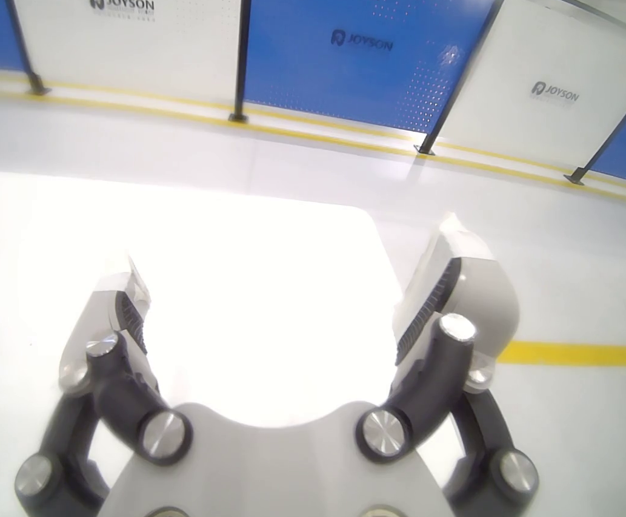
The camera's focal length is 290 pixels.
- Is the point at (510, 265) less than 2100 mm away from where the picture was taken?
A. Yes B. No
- A
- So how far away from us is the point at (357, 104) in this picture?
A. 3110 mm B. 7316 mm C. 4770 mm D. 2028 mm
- D
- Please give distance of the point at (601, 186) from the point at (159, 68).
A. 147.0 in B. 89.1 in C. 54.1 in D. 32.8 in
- A
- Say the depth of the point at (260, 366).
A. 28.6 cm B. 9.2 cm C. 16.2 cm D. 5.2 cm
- A
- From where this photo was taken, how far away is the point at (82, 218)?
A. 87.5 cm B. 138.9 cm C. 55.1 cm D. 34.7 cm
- D
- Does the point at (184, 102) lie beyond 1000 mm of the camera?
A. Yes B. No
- A
